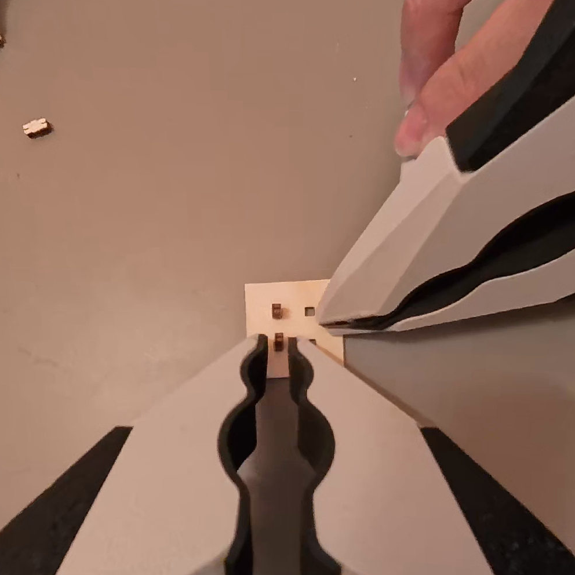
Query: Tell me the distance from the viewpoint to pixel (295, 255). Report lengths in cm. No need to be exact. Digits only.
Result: 16
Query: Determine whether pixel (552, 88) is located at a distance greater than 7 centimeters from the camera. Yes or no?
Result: Yes
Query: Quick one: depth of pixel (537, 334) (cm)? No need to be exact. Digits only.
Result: 15
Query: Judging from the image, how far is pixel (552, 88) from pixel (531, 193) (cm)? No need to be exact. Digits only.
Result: 2
